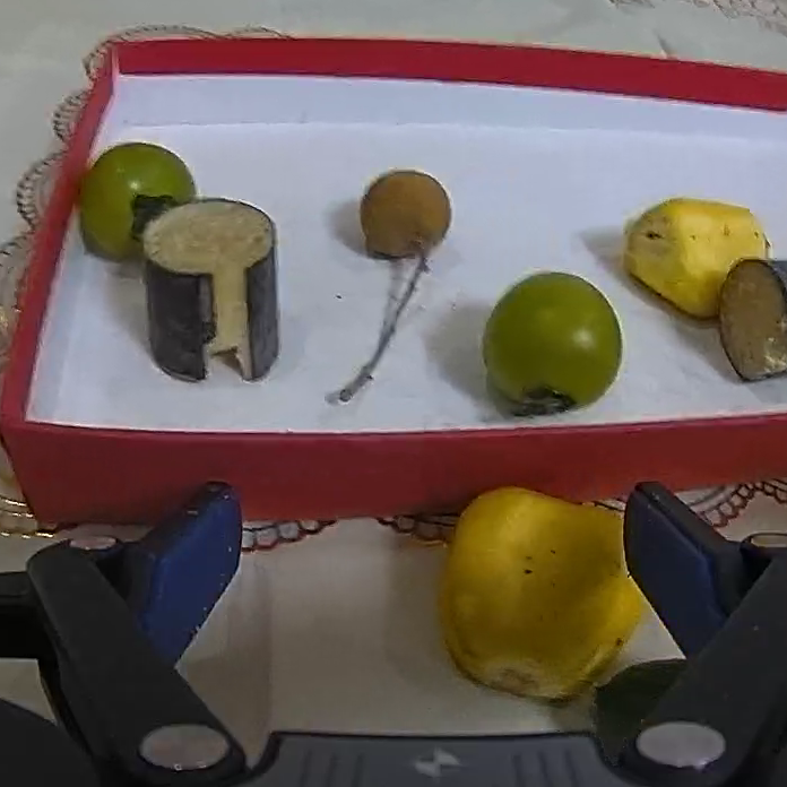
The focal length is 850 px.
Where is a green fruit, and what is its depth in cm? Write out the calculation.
Position in the image: (552, 346)
Edge pixels: (483, 360), (618, 324)
Span in the image = sqrt((618 - 483)^2 + (360 - 324)^2) = 140 px
Real span: about 3.4 cm
Distance from the camera = focal length * real span / span in the image = 850 * 3.4 / 140 = 20.6 cm
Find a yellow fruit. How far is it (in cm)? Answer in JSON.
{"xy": [539, 597], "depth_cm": 15.1}
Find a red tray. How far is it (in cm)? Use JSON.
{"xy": [552, 147], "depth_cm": 32.4}
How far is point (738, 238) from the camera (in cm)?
25.4
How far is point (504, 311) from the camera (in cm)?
20.5
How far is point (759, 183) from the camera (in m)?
0.33
